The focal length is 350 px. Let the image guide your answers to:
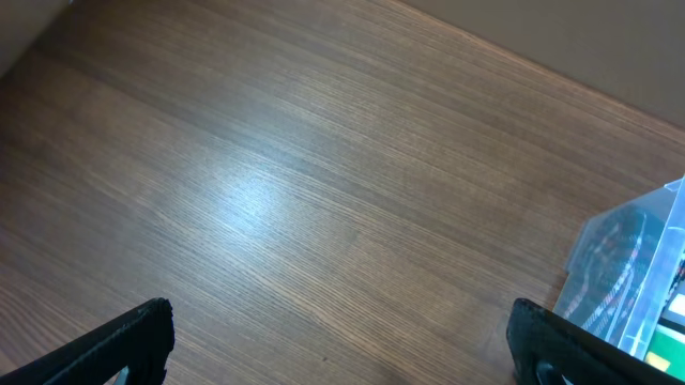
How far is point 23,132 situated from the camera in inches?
15.96

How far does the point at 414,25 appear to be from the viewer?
17.16 inches

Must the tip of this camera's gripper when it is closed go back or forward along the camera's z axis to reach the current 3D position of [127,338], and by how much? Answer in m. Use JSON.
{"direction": "back", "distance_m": 0.019}

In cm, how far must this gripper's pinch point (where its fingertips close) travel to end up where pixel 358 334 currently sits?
27.0

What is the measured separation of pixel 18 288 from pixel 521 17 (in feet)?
2.10

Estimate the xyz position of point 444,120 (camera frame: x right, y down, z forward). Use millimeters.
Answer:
(117, -85, 402)

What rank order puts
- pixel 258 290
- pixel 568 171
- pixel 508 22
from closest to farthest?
pixel 258 290 < pixel 568 171 < pixel 508 22

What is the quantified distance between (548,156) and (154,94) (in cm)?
46.5

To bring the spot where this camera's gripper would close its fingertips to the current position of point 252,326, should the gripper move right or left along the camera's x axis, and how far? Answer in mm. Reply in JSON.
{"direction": "left", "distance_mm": 91}

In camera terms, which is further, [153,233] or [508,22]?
[508,22]

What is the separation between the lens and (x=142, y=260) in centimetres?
36.4

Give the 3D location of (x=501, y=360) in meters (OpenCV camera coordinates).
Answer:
(0.153, 0.163, 0.335)

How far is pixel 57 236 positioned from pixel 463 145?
18.03 inches

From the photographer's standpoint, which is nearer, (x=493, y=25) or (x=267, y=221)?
(x=267, y=221)

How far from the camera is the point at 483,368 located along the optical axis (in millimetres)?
333

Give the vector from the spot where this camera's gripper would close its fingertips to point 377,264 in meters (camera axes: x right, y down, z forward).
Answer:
(0.036, 0.040, 0.265)

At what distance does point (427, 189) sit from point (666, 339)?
0.734ft

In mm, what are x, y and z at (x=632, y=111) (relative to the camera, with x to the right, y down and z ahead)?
(336, -95, 400)

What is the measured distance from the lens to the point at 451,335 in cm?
34.2

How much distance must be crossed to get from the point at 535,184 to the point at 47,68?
1.967 ft

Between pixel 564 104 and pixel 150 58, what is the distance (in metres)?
0.51

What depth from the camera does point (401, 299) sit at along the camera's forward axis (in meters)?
0.35

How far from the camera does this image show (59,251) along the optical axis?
36.8 cm

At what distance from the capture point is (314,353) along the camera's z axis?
339 millimetres

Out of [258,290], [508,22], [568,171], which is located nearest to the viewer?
[258,290]

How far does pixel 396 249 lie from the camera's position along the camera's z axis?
36.4 cm

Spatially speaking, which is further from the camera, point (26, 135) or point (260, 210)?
point (26, 135)
